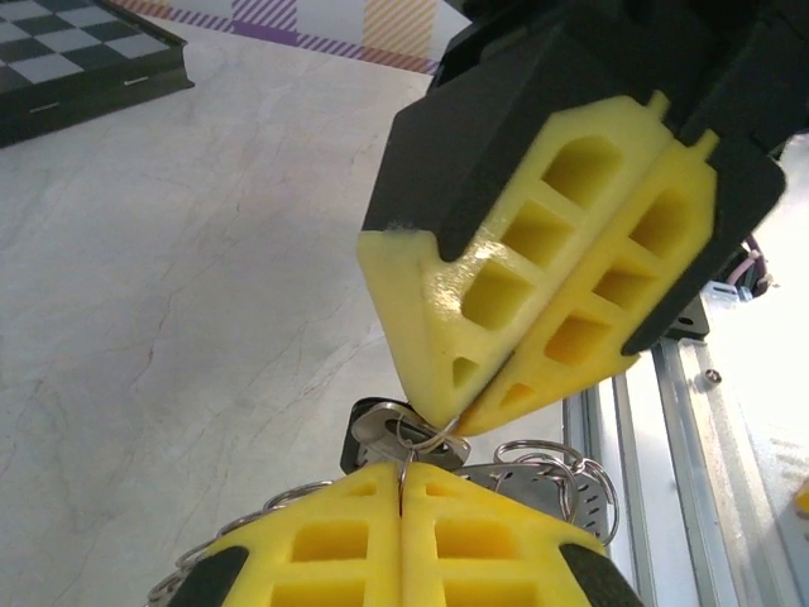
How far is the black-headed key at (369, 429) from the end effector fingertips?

0.016 m away.

